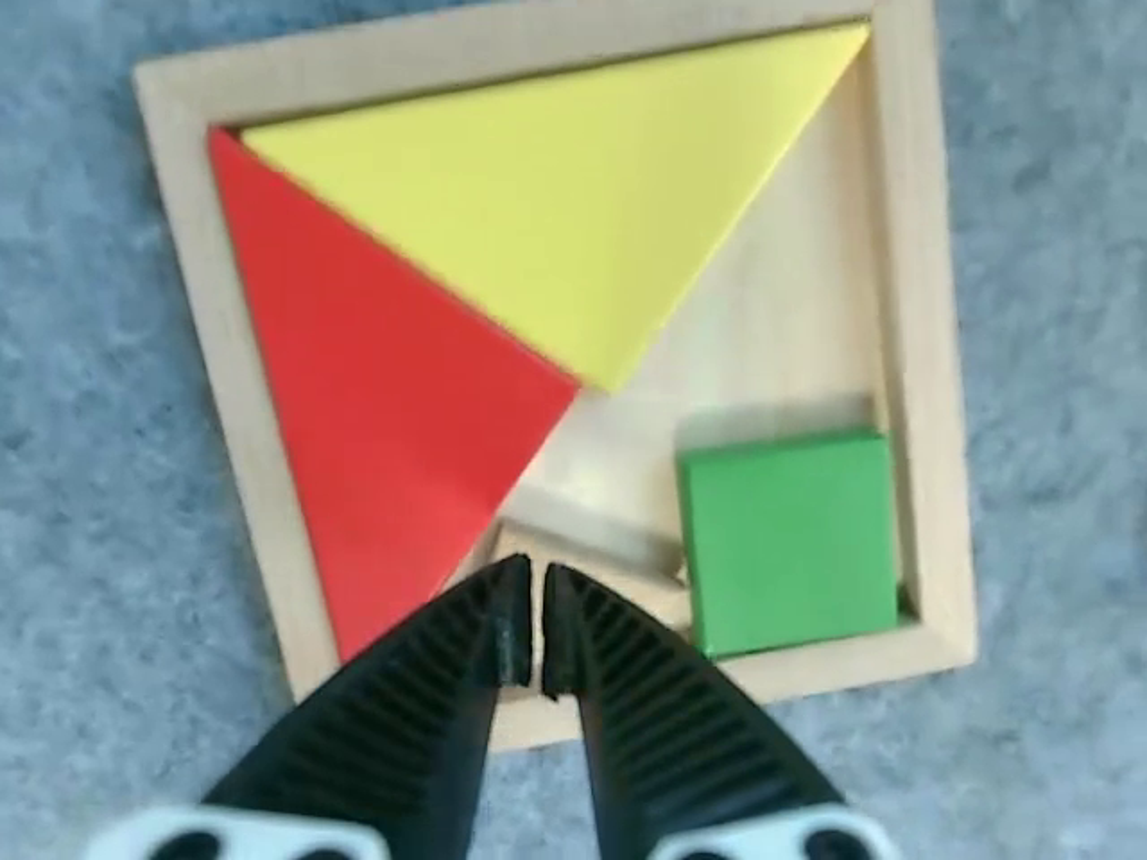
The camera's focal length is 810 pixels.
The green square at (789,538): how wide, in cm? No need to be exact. 4 cm.
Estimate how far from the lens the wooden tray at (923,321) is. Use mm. 134 mm.
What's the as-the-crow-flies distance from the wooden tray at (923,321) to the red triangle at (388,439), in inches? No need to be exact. 4 in.
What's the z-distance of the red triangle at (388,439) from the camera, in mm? 131 mm.
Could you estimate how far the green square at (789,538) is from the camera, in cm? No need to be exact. 14 cm.
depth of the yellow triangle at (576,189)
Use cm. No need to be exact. 13 cm.
